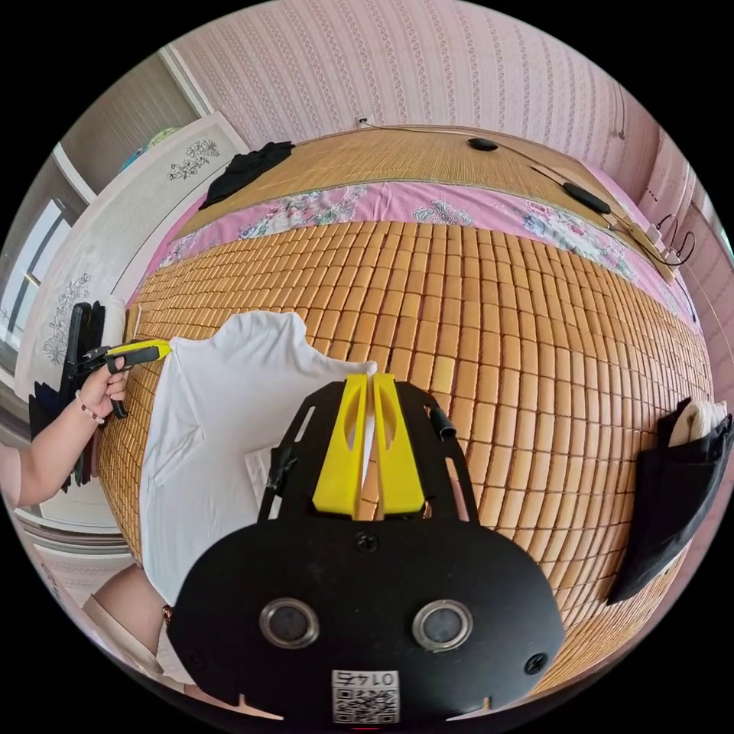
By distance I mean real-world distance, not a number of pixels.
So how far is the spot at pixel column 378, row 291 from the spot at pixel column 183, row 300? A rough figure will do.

46 cm or so.

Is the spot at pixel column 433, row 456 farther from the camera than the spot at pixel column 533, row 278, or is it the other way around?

The spot at pixel column 533, row 278 is farther.

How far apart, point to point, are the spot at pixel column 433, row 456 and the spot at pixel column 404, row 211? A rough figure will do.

My estimate is 40 cm.

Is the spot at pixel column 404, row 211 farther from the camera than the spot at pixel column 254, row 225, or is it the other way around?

It's the spot at pixel column 254, row 225.

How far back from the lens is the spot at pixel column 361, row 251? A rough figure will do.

Maybe 29 cm.

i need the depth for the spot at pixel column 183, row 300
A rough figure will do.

Around 37 cm.

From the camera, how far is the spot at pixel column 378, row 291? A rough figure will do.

The camera is 26 cm from the spot at pixel column 378, row 291.

